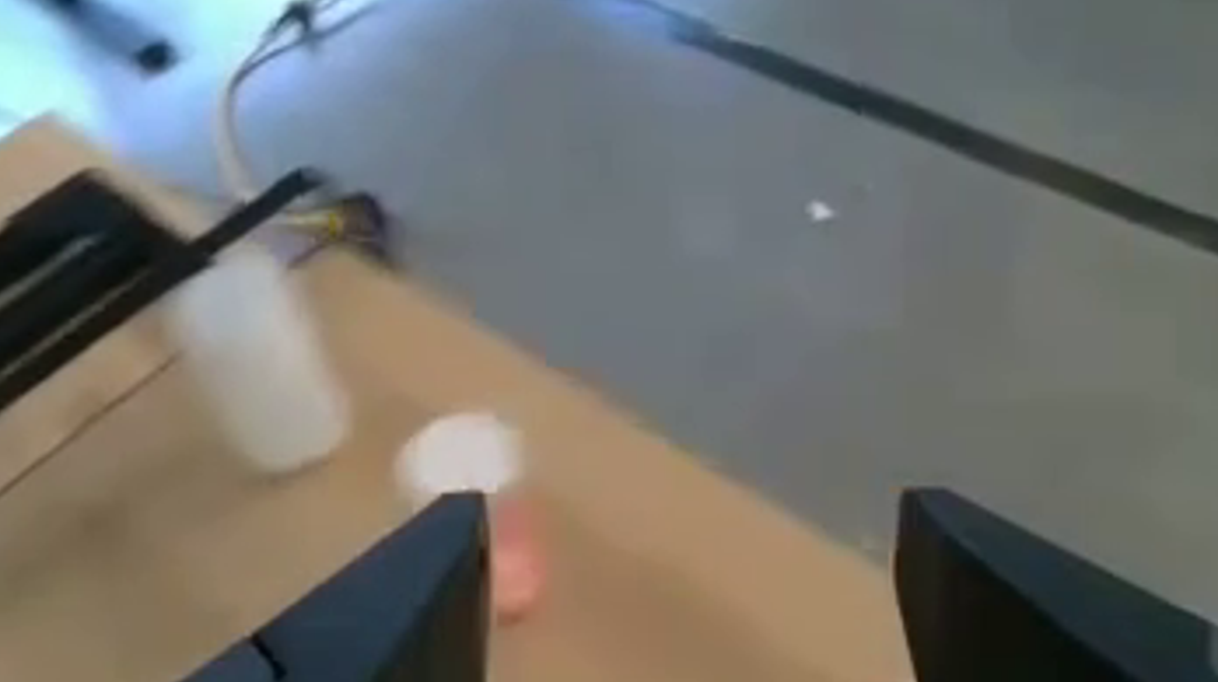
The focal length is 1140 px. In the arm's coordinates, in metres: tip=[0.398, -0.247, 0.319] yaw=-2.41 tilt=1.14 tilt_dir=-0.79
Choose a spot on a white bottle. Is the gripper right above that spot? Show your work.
White bottle: pixel (243, 323)
Spot straight below the gripper: below the picture
Error right in the picture ≈ -0.125 m
Error up in the picture ≈ 0.156 m
Picture right, in the arm's axes = (cos(yaw), sin(yaw)) = (cos(-2.41), sin(-2.41)) = (-0.744, -0.668)
Picture up, in the arm's axes = (-sin(yaw), cos(yaw)) = (0.668, -0.744)
Move = error right × picture right + error up × picture up = -0.125 × (-0.744, -0.668) + 0.156 × (0.668, -0.744) = (0.197, -0.033) m
New position = tip + move = (0.398, -0.247) + (0.197, -0.033) = (0.595, -0.280) m
Distance to move = √(0.197² + (-0.033)²) = 0.200 m
Lined up (within 0.02 m)? 0.200 ≥ 0.02, so no
